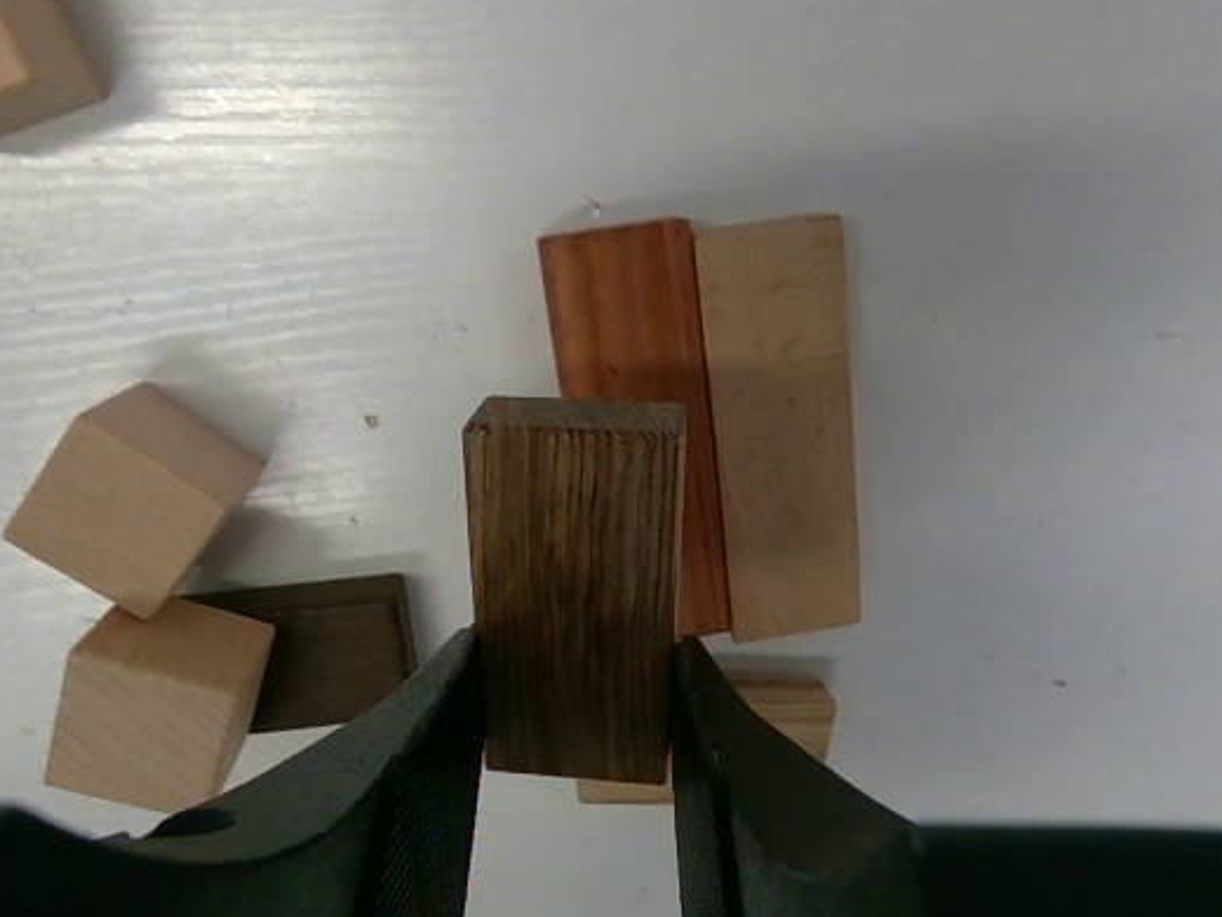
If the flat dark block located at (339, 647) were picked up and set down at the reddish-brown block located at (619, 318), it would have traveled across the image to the right.
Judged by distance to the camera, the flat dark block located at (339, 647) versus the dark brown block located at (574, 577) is farther.
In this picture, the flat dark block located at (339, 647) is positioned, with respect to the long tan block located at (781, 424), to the left.
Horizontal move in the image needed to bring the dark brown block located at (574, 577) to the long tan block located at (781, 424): right.
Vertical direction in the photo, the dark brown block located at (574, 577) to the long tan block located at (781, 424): up.
